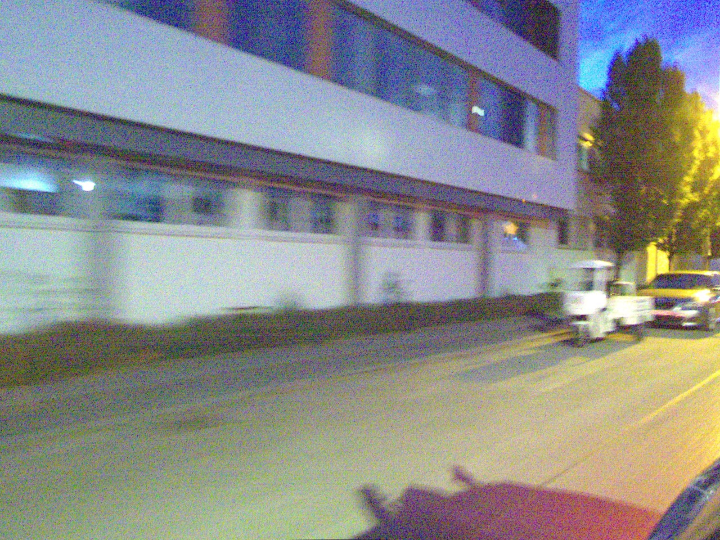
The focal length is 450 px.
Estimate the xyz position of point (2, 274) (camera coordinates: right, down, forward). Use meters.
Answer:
(-5.36, 0.07, 6.49)

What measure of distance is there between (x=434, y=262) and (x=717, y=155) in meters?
18.6

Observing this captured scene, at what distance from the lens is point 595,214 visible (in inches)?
826

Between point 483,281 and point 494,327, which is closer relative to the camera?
point 494,327

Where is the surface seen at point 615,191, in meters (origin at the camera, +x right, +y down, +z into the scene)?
(10.26, -3.04, 18.36)

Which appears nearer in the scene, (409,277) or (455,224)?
(409,277)

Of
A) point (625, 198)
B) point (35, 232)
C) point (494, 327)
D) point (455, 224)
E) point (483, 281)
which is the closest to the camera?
point (35, 232)

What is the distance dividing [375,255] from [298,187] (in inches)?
110

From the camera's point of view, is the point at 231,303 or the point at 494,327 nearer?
the point at 231,303

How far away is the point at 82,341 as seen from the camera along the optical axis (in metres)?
5.78

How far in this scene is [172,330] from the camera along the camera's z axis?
23.9 ft

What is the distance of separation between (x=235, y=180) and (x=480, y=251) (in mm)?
8813

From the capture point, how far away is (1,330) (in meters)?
6.51

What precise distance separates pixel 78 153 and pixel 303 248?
467cm

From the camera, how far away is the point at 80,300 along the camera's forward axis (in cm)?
721

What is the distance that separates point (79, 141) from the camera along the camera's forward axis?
6.48 metres

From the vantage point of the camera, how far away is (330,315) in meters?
8.85

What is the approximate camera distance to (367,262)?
11517mm

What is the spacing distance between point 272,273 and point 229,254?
109 centimetres

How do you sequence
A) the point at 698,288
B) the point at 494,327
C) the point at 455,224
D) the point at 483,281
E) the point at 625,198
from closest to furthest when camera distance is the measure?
the point at 494,327 < the point at 698,288 < the point at 483,281 < the point at 455,224 < the point at 625,198

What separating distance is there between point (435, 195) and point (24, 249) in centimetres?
910

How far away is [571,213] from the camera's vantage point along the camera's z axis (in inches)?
761

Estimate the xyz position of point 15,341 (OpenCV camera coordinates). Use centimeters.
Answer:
(-476, 95, 601)
